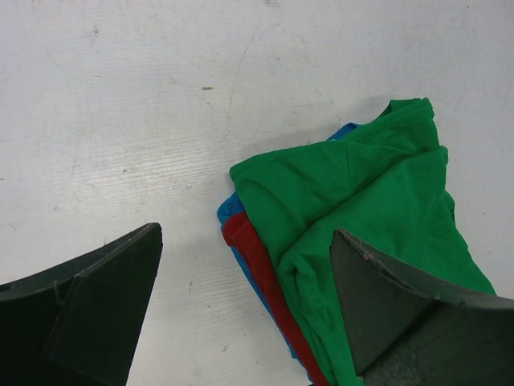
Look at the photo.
What's the approach distance from the fingertips to the green t-shirt seen at (372, 182)?
Answer: roughly 4.5 in
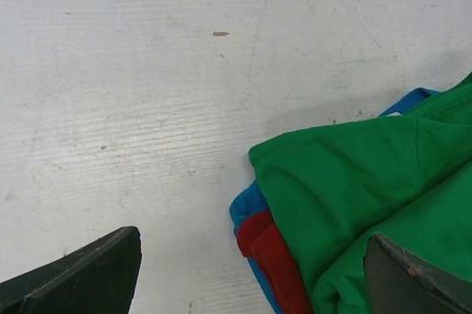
What's the approach distance from the fingertips to the green t-shirt seen at (451, 178)?
Answer: roughly 3.9 in
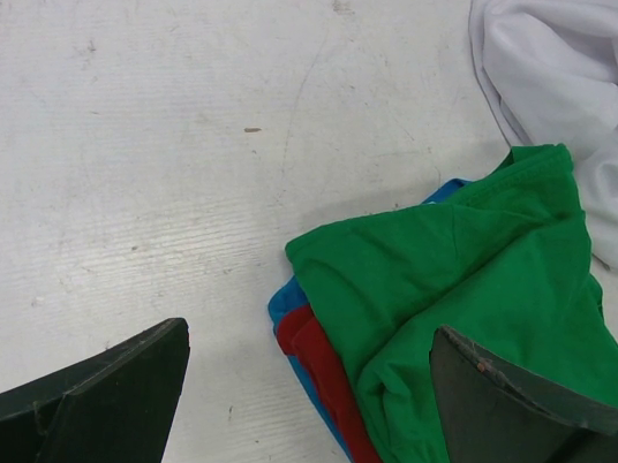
What's the approach distance from the fingertips to the green t-shirt seen at (488, 263)?
Answer: roughly 4.6 in
